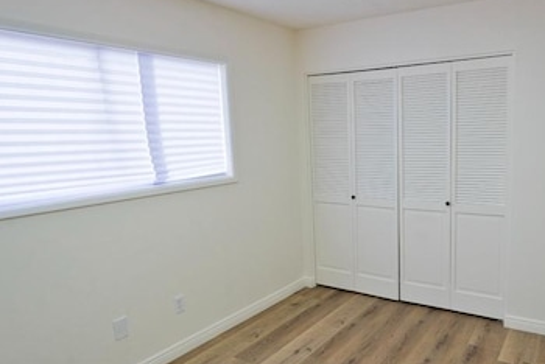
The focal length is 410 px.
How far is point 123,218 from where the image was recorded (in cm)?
273

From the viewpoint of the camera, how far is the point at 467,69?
2853 millimetres

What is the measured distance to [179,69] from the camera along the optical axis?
3015mm

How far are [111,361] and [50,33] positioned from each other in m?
1.85

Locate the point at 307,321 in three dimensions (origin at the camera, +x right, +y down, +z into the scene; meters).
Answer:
(0.31, 1.13, 3.32)

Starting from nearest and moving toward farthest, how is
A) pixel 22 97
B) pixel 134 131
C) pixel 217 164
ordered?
pixel 22 97, pixel 134 131, pixel 217 164

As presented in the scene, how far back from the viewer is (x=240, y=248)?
3423mm

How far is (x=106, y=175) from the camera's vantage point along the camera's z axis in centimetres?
267

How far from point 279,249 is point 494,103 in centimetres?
220

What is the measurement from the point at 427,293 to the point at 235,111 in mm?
2176

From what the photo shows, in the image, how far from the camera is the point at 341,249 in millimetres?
3831

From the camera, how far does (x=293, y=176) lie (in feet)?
12.8

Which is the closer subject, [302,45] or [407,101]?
[407,101]

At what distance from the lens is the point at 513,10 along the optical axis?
2.58 meters

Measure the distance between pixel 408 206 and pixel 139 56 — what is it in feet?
7.36

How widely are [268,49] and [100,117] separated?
154 cm

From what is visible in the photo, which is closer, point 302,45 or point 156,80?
point 156,80

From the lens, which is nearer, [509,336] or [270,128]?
[509,336]

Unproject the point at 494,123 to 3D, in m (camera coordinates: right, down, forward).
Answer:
(1.64, -0.44, 2.77)

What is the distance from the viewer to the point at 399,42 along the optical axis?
3175 mm

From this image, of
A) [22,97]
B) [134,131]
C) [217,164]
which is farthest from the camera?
[217,164]

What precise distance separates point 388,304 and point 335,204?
3.36ft

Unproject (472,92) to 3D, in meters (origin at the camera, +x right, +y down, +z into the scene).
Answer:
(1.51, -0.68, 2.85)
